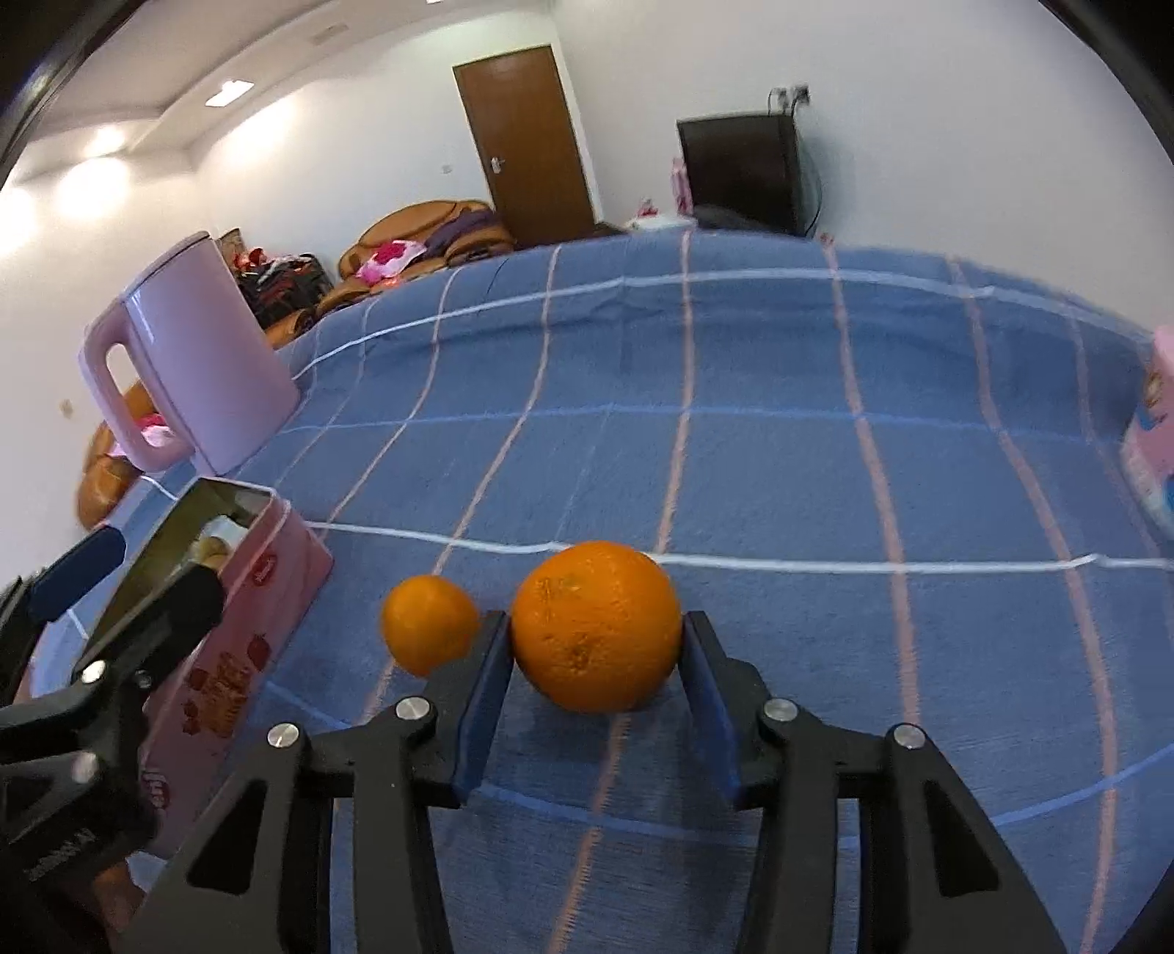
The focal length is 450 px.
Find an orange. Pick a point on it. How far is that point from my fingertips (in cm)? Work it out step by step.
Where the fingertips would meet: pixel (595, 629), depth ≈ 12.9 cm
Orange: pixel (596, 614), depth ≈ 10.1 cm
Ahead = object depth - fingertip depth = 10.1 - 12.9 = -2.8 cm
Right of the fingertips ≈ 0.0 cm
Down from the fingertips ≈ -1.2 cm
Total distance = √(ahead² + right² + down²) = √((-2.8)² + 0.0² + (-1.2)²) = 3.0 cm
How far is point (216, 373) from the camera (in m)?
0.280
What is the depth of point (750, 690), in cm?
8.1
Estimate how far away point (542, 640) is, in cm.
10.2
